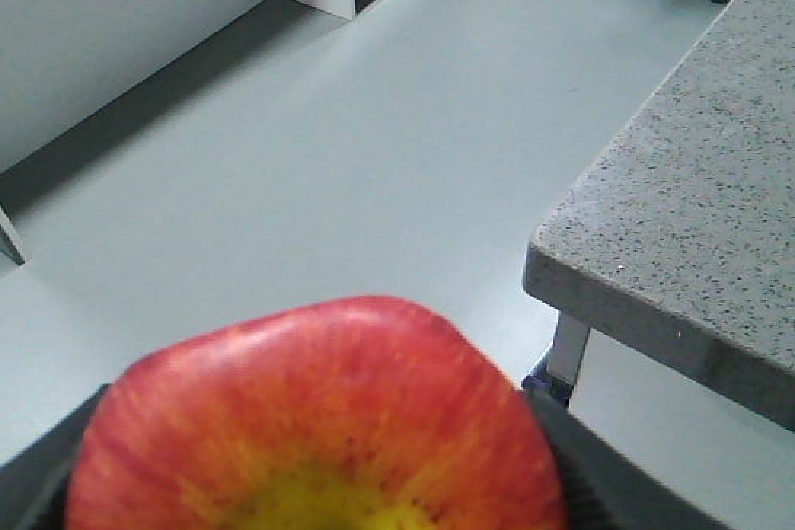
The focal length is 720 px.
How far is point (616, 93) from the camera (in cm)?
177.7
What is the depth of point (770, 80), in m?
0.448
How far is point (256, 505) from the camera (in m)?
0.082
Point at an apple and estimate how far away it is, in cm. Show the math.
Position in the image: (326, 468)
Opposite edges: (76, 463), (554, 463)
Apparent size = 554 - 76 = 478 px
Physical size ~ 5.6 cm
Distance = focal length * physical size / apparent size = 720 * 5.6 / 478 = 8.4 cm
